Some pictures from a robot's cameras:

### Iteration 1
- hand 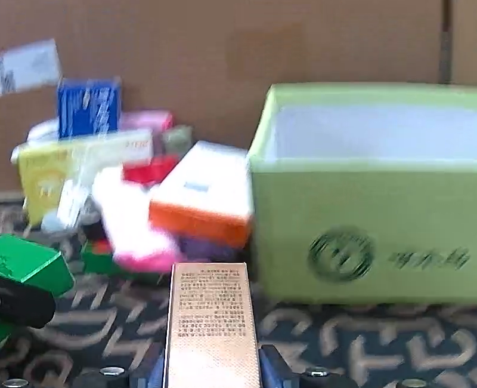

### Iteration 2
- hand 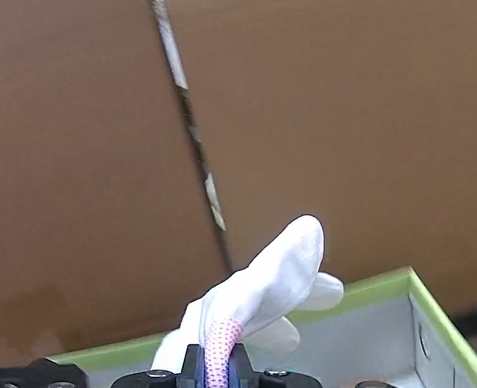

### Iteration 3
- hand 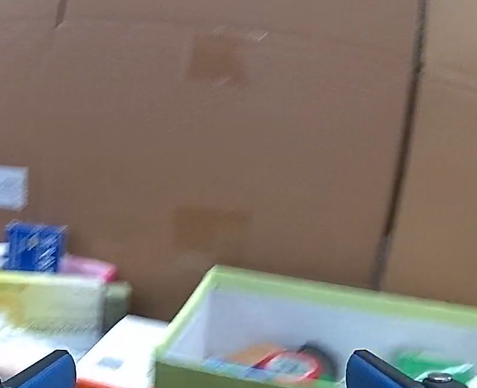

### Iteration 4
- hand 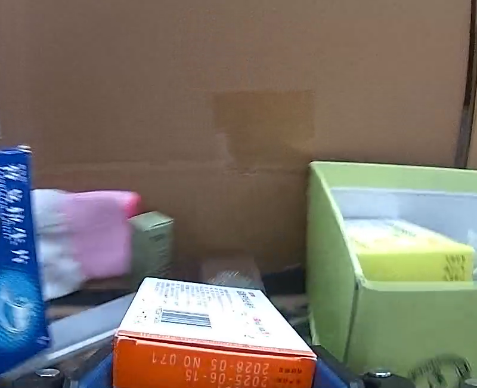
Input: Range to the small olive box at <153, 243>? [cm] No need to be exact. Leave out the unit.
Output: 30
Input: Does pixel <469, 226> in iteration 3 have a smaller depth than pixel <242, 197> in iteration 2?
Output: no
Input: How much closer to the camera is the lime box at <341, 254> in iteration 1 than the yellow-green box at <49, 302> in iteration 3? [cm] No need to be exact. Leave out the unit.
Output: 14
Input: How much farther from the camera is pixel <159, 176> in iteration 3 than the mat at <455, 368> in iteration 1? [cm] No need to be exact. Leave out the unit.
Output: 21
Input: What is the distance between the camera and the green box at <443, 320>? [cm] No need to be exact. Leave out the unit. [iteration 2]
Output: 23
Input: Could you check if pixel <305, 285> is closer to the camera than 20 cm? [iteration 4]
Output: no
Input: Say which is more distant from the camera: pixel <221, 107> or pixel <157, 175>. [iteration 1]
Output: pixel <221, 107>
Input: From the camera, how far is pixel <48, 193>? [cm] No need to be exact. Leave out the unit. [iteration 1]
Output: 36
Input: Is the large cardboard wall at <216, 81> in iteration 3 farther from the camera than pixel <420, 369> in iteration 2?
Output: yes
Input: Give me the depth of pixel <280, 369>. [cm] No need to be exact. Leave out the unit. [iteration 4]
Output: 11
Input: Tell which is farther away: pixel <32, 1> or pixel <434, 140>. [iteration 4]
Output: pixel <434, 140>
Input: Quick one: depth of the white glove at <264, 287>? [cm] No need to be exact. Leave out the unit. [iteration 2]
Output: 15
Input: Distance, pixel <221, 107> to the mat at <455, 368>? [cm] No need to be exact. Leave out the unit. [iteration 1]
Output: 29
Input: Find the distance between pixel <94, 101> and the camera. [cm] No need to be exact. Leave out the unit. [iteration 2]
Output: 29
